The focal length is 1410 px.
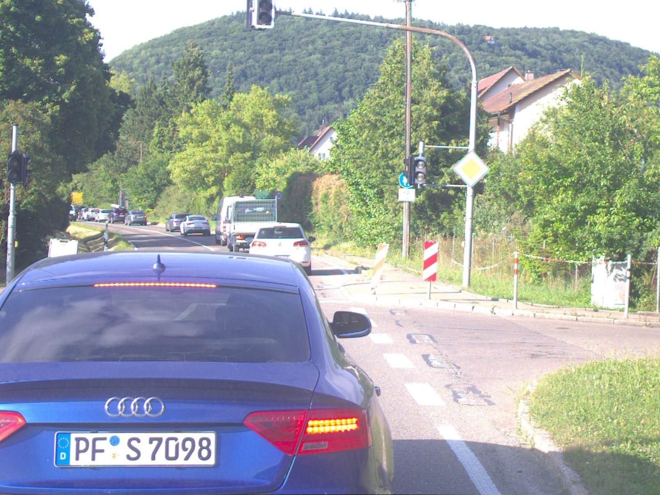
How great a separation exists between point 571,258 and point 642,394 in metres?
17.9

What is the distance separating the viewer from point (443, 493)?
26.7ft

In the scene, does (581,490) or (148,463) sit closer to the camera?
(148,463)

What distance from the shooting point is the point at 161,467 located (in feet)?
15.1

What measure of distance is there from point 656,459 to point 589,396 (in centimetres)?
310

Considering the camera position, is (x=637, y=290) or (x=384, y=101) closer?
(x=637, y=290)

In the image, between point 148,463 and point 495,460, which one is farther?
point 495,460

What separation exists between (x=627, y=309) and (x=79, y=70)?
47868 mm

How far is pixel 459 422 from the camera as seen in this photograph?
11067 mm

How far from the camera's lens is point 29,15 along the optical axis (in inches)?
2712

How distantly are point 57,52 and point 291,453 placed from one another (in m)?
67.5

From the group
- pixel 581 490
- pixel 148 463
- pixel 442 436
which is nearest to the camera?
pixel 148 463

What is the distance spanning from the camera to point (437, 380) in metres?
14.0

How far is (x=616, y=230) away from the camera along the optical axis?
27108mm

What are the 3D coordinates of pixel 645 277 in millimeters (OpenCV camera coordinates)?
(6180, 589, 27657)

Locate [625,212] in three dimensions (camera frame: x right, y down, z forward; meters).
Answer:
(5.81, -0.68, 27.67)

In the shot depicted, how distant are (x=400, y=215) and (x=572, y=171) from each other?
27.6m

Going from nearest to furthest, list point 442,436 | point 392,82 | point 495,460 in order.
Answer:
point 495,460
point 442,436
point 392,82

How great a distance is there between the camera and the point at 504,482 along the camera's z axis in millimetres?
8507

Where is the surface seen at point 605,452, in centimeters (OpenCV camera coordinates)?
(173, 128, 885)

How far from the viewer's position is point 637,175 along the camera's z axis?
28097mm

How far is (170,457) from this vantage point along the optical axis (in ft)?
15.2

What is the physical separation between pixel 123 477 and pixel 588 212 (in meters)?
24.1
